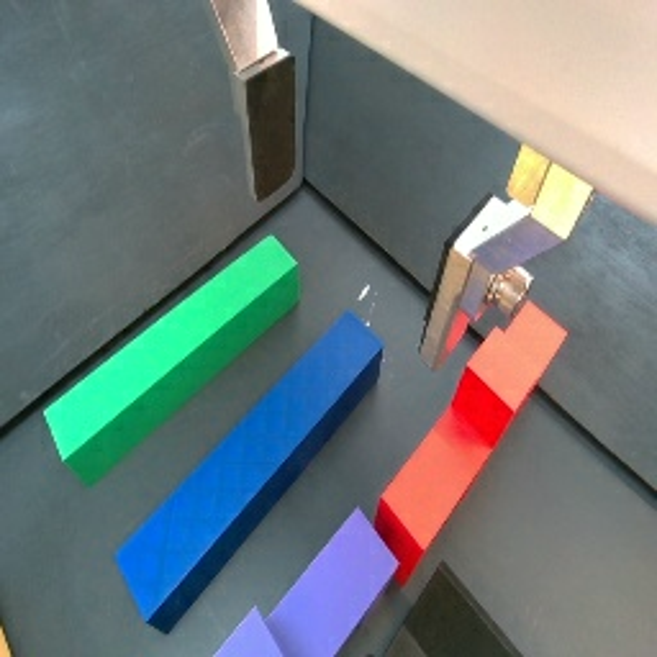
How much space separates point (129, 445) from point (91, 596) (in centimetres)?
7.6

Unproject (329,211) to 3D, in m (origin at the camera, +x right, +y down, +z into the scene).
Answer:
(0.009, -0.094, 0.422)

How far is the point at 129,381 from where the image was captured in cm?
28.3

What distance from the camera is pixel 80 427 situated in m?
0.267

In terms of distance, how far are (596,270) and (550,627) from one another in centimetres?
19.1

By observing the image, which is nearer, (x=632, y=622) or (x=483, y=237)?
(x=483, y=237)

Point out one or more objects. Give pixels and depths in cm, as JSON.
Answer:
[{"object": "blue bar", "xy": [257, 463], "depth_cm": 25.6}]

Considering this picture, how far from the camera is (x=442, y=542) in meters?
0.270

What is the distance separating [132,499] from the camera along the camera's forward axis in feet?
0.926

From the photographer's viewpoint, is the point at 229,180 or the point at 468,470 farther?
the point at 229,180

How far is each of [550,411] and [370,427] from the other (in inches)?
5.68

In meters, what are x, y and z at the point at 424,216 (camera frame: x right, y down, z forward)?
(0.094, -0.078, 0.364)

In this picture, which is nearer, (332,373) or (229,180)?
(332,373)

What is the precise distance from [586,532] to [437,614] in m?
0.124

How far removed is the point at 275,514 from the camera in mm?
278

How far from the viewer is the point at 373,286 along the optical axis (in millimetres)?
374

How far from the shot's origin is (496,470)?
294mm

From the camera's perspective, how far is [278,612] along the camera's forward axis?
7.47 inches
